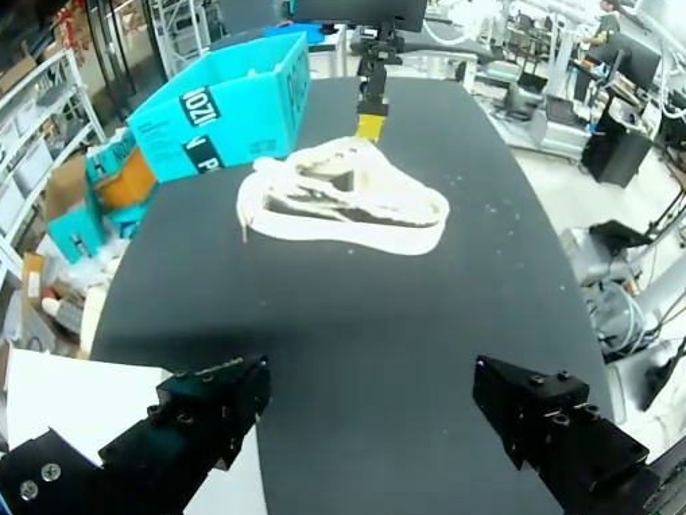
Need the camera-distance difference: point (357, 336) minus point (574, 383). In centimetres, please. Number only.
Answer:
22.0
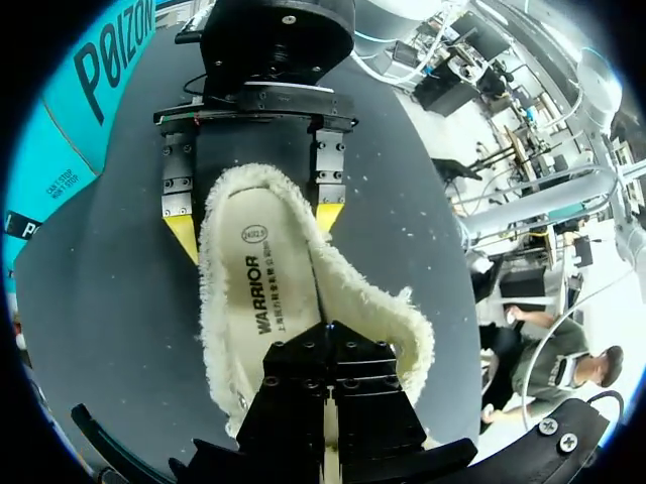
Need the camera-distance difference: point (413, 276) minus point (187, 157). In centimetres, please. Number only.
Answer:
11.7
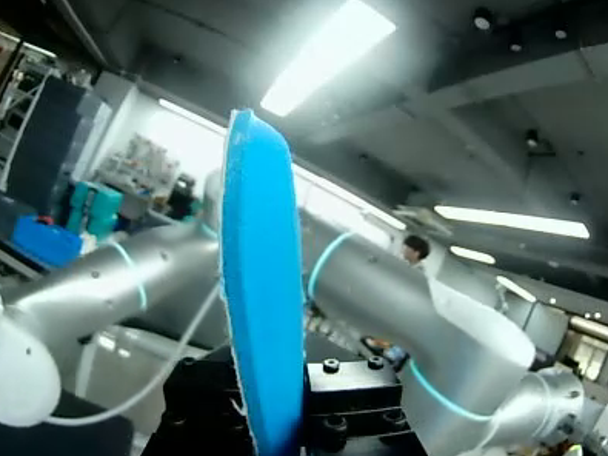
Need the camera-distance difference: point (536, 214) minus point (539, 165). In centimetres, please. Number only.
Answer:
65.0
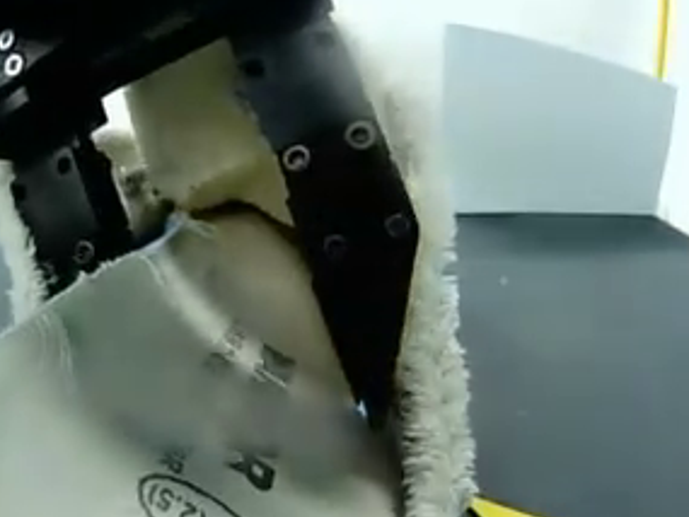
Need the camera-distance difference: point (569, 291) minus point (13, 95). In centimetres, please. Number only.
Answer:
18.7
